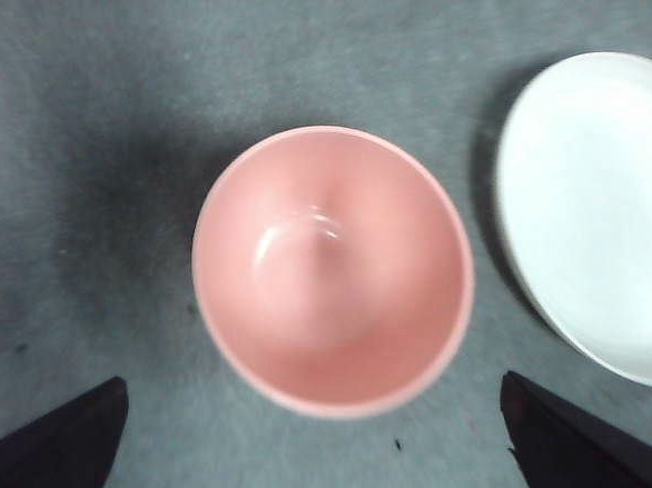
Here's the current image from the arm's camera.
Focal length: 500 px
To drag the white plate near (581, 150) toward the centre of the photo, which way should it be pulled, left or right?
left

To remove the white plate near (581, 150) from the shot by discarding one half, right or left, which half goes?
right

